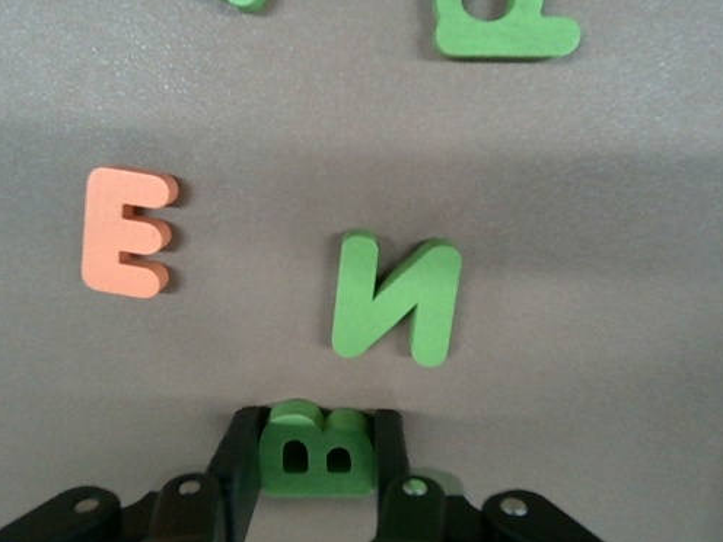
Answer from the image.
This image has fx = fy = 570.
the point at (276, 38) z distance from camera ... 5in.
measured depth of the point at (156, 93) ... 5in.
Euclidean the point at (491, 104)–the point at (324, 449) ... 4in.
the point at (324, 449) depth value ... 6in.
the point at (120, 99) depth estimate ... 5in.
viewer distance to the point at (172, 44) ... 5in.
